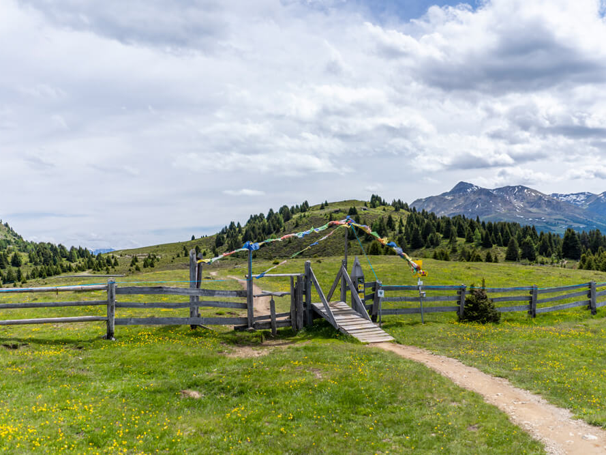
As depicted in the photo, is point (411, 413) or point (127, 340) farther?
point (127, 340)

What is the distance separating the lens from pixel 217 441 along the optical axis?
8668 mm

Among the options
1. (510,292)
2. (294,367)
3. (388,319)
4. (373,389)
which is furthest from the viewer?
(510,292)

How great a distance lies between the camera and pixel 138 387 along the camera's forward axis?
11147 mm

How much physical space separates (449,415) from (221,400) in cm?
619

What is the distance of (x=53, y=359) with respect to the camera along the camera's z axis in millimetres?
12887

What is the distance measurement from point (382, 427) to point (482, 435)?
229 cm

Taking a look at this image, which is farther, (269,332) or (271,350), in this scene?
(269,332)

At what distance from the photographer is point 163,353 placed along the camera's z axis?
14303 millimetres

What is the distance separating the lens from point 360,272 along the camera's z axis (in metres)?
21.9

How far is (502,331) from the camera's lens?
65.2ft

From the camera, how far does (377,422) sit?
9696 mm

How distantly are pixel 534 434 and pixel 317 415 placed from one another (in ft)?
17.0

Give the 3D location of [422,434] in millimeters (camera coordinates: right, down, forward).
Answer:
(2841, 4916, 9063)

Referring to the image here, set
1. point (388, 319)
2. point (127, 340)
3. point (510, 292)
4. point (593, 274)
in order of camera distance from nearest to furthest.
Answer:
point (127, 340), point (388, 319), point (510, 292), point (593, 274)

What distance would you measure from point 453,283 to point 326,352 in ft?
93.3

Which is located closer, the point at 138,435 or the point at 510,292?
the point at 138,435

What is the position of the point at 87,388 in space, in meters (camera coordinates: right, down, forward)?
(-6.03, 4.52, 10.90)

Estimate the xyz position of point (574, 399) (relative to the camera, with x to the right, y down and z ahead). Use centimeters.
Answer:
(772, 490, 1083)

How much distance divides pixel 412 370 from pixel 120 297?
29001mm

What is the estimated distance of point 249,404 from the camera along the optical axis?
10.6 m

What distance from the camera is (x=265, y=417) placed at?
32.3 feet

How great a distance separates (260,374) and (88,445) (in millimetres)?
5437
